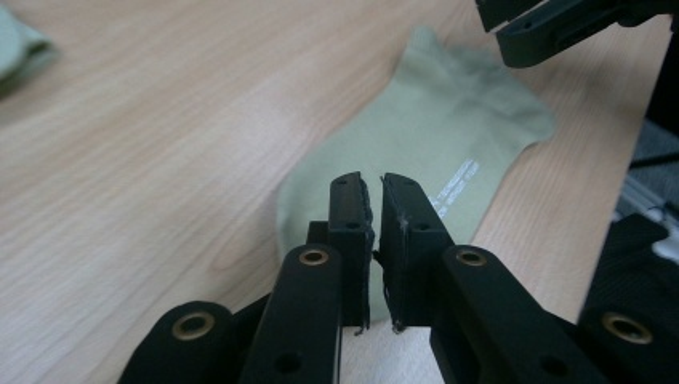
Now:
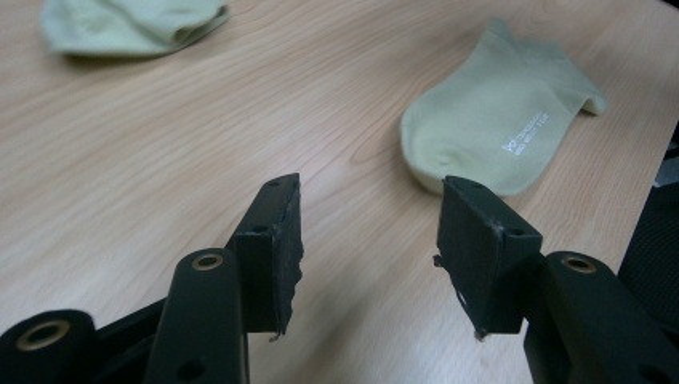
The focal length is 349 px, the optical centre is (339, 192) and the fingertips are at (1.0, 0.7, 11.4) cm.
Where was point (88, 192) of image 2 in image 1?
out of view
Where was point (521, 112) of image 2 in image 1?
[448, 157]
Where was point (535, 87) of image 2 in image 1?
[468, 120]
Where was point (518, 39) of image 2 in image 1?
[451, 51]
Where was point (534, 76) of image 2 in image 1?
[469, 101]
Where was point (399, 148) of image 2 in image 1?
[275, 238]
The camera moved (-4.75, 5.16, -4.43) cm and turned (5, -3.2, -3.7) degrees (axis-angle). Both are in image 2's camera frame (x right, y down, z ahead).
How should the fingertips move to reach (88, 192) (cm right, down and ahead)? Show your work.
In image 1: out of view, so can't triangulate
Depth ≈ 13.8 cm
Right of the camera = (x − centre x) × depth / focal length = (88 − 339) × 13.8 / 349 = -9.9 cm
Down from the camera = (y − centre y) × depth / focal length = (192 − 192) × 13.8 / 349 = 0.0 cm
From the fingertips = (right, down, depth) − fingertips = (-9.9, 0.0, 13.8) − (1.0, 0.7, 11.4) = (-10.9, -0.7, 2.4) cm
Is that point where the fingertips would close? no
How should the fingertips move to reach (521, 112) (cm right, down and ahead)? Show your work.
In image 1: (448, 157)
Lens distortion: small
With the camera's turn undone = (448, 157) rotated by (-5, 3.2, 3.7) degrees = (470, 195)
Disparity in y = 195 − 112 = 83 px
Pixels from centre = 195 − 192 = 3 px
Depth = (focal length × move down − pixels from centre × move ahead) / disparity = (349 × 5.16 − 3 × (-4.43)) / 83 = (1800.84 − (-13.29)) / 83 = 1814.13 / 83 = 21.9 cm
Right of the camera = (x − centre x) × depth / focal length = (521 − 339) × 21.9 / 349 = 11.4 cm
Down from the camera = (y − centre y) × depth / focal length = (112 − 192) × 21.9 / 349 = -5.0 cm
From the fingertips = (right, down, depth) − fingertips = (11.4, -5.0, 21.9) − (1.0, 0.7, 11.4) = (10.4, -5.7, 10.5) cm
Is that point where the fingertips would close? no
